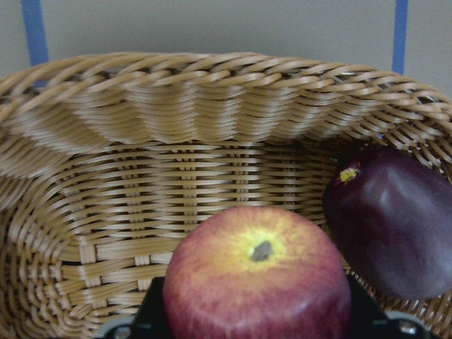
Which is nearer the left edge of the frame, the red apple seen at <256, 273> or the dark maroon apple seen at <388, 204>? The red apple.
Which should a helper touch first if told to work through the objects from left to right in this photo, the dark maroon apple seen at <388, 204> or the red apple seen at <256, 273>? The red apple.
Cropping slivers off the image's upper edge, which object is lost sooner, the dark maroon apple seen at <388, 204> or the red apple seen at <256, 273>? The dark maroon apple.
